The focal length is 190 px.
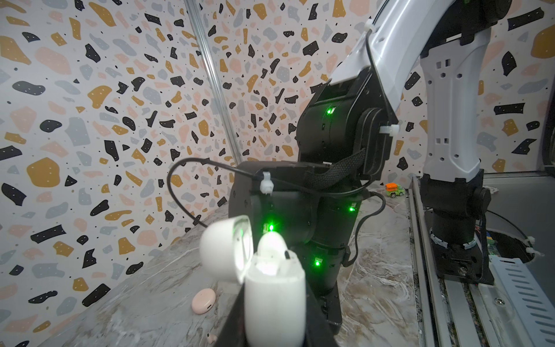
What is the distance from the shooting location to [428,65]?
0.933 ft

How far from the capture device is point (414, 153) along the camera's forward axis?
2.137ft

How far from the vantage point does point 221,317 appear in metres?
0.379

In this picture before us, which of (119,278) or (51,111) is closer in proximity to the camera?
(51,111)

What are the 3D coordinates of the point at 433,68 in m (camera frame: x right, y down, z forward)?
(0.231, -0.155, 0.281)

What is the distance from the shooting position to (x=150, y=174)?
0.667 metres

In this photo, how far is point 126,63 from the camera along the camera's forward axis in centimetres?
61.2

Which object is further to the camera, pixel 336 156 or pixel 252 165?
pixel 336 156

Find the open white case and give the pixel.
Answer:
[275, 297]

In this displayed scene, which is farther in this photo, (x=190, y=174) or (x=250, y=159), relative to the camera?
(x=250, y=159)

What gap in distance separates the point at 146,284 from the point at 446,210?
709 mm

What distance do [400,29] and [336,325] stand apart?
26.4 cm

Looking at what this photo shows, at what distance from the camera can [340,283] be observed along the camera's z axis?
0.380 meters

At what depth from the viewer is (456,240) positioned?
0.366 metres

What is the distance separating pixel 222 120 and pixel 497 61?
36.30 inches

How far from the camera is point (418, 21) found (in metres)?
0.185

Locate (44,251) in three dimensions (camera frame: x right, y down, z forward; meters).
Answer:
(-0.547, 0.151, 0.463)

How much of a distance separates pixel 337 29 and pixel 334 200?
68.5 cm
